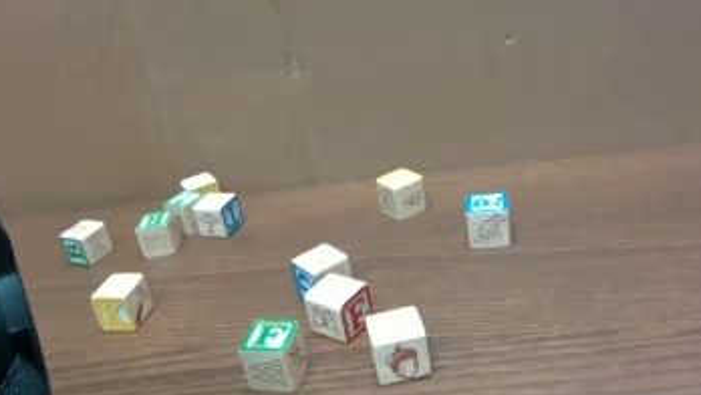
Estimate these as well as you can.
Operator: From where this photo was taken, how far away is the spot at pixel 434,107?
(A) 962 mm
(B) 611 mm
(C) 388 mm
(D) 1515 mm
Robot: (B)
Operator: Could you estimate how far the spot at pixel 194,244 is from the camera?
(A) 1227 mm
(B) 580 mm
Robot: (B)
Operator: Could you estimate how far the spot at pixel 607,265 is from the camera?
(A) 202 mm
(B) 300 mm
(C) 446 mm
(D) 662 mm
Robot: (C)
